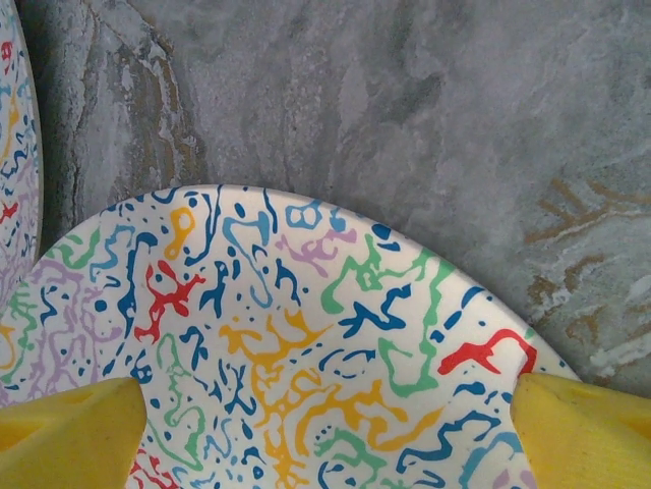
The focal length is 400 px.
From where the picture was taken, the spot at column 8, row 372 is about 0.163m away.
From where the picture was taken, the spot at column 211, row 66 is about 0.125m away.
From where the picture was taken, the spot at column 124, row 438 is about 0.086m away.
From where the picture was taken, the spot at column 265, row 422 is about 0.125m away.
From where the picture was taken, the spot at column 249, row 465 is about 0.130m away.
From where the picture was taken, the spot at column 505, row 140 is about 0.090m away.
